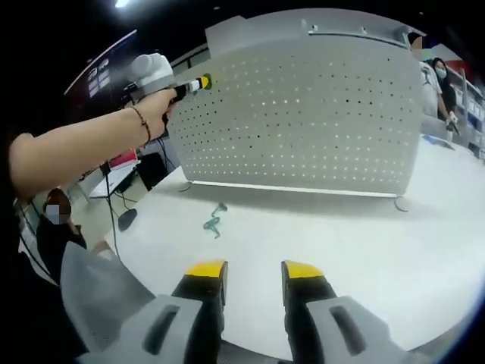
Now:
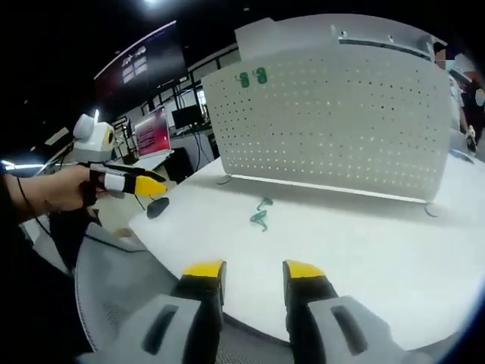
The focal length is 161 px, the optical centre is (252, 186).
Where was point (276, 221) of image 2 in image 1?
[230, 227]
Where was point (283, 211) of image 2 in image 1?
[238, 217]
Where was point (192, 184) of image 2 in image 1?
[158, 193]
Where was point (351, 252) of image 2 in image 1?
[307, 257]
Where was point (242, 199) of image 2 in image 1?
[202, 206]
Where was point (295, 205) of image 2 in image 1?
[252, 209]
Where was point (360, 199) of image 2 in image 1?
[322, 197]
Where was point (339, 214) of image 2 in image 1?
[297, 217]
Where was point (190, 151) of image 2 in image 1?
[164, 155]
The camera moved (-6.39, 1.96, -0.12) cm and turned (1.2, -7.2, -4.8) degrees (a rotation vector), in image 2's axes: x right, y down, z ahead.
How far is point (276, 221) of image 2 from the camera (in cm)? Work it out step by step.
In image 1: (230, 227)
Lens distortion: small
Corrected for the turn = (230, 227) rotated by (-1.2, 7.2, 4.8) degrees = (247, 229)
Disparity in x = 247 − 276 = -29 px
Pixels from centre = 247 − 252 = -5 px
Depth = (focal length × move right − pixels from centre × move ahead) / disparity = (161 × (-6.39) − (-5) × (-0.12)) / (-29) = (-1028.79 − 0.6) / (-29) = -1029.39 / (-29) = 35.5 cm
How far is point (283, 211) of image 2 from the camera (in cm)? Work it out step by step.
In image 1: (238, 217)
Lens distortion: small
Corrected for the turn = (238, 217) rotated by (-1.2, 7.2, 4.8) degrees = (256, 220)
Disparity in x = 256 − 283 = -27 px
Pixels from centre = 256 − 252 = 4 px
Depth = (focal length × move right − pixels from centre × move ahead) / disparity = (161 × (-6.39) − 4 × (-0.12)) / (-27) = (-1028.79 − (-0.48)) / (-27) = -1028.31 / (-27) = 38.1 cm
